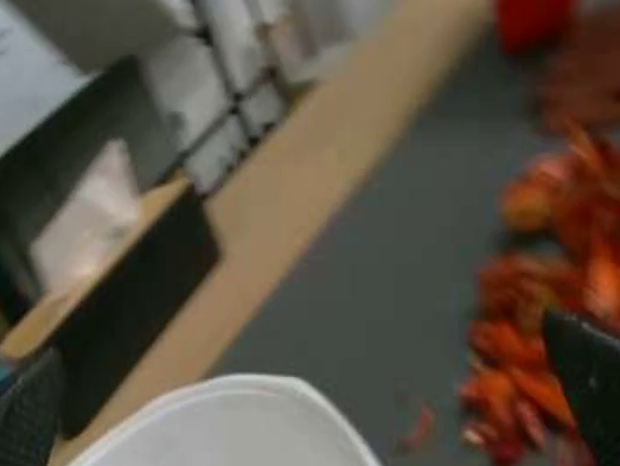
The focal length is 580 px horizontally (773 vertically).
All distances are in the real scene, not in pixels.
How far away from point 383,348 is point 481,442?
0.285 ft

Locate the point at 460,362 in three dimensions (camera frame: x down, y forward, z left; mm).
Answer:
(55, 331, -84)

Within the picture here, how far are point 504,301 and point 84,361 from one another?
34.8 cm

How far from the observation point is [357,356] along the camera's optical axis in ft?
1.202

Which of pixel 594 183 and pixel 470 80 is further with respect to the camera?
pixel 470 80

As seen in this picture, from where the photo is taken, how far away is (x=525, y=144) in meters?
0.456

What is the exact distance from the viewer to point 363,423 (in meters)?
0.327

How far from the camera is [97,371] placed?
49.2cm

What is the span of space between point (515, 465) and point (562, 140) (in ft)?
0.750

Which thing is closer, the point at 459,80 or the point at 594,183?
the point at 594,183

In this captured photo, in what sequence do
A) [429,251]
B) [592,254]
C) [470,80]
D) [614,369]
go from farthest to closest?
[470,80] > [429,251] > [592,254] > [614,369]

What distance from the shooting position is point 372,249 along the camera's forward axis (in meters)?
0.440

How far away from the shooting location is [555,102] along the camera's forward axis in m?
0.472

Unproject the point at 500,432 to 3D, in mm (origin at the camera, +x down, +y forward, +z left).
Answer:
(73, 287, -93)

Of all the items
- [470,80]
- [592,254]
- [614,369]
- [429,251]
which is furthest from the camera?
[470,80]

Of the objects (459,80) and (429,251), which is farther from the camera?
(459,80)

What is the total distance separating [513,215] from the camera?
1.228ft

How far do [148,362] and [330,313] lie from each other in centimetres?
19.2

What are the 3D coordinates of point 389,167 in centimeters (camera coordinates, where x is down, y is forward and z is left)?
(-4.1, 51.5, -6.8)

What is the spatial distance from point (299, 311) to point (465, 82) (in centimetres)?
25.7

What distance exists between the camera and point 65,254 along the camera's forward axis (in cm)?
53.7

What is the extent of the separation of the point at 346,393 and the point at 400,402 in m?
0.036

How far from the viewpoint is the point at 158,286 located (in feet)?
1.743
